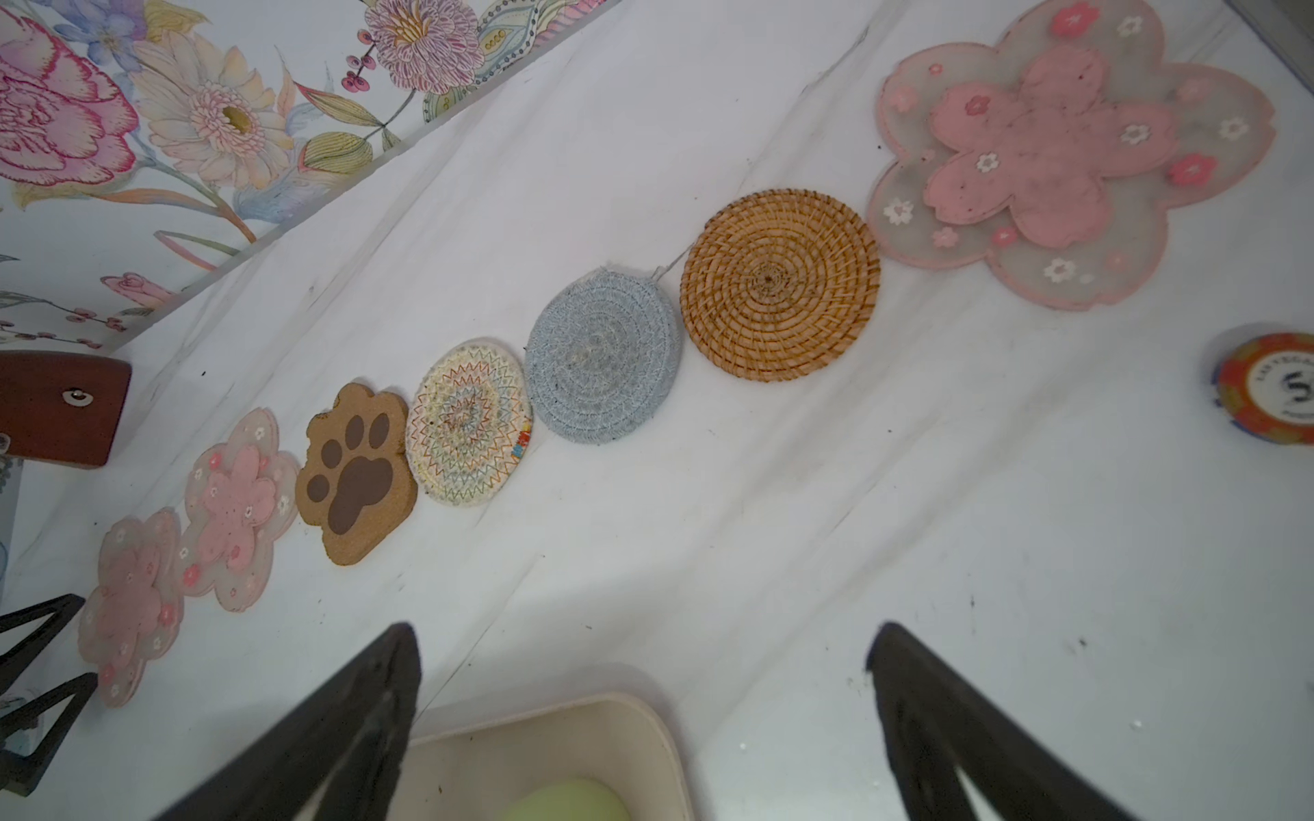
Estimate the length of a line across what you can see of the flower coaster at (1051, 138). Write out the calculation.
Actual span ≈ 14.8 cm
Edge pixels: (918, 53), (1165, 243)
Apparent span = √((1165 - 918)² + (243 - 53)²) = 312 px
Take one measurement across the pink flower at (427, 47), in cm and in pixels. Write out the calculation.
Actual span ≈ 8.4 cm
Edge pixels: (376, 47), (480, 47)
Apparent span = 480 - 376 = 104 px
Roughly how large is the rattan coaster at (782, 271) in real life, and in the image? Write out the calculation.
Actual span ≈ 10.6 cm
Edge pixels: (681, 285), (878, 285)
Apparent span = 878 - 681 = 197 px
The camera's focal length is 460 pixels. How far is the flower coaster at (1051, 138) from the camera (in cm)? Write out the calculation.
Distance from the camera = focal length · actual span / apparent span = 460 · 14.8 / 312 = 21.8 cm
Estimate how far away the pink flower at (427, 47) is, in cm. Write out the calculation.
Distance from the camera = focal length · actual span / apparent span = 460 · 8.4 / 104 = 37.2 cm
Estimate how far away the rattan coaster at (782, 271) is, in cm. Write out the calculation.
Distance from the camera = focal length · actual span / apparent span = 460 · 10.6 / 197 = 24.8 cm
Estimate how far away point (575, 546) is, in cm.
27.4
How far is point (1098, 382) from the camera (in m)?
0.20
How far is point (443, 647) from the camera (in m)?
0.29
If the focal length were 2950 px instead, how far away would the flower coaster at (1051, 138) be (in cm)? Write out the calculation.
Distance from the camera = focal length · actual span / apparent span = 2950 · 14.8 / 312 = 139.9 cm
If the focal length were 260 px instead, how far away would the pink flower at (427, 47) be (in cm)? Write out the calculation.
Distance from the camera = focal length · actual span / apparent span = 260 · 8.4 / 104 = 21.0 cm
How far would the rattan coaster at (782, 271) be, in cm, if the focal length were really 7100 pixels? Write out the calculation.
Distance from the camera = focal length · actual span / apparent span = 7100 · 10.6 / 197 = 382.0 cm
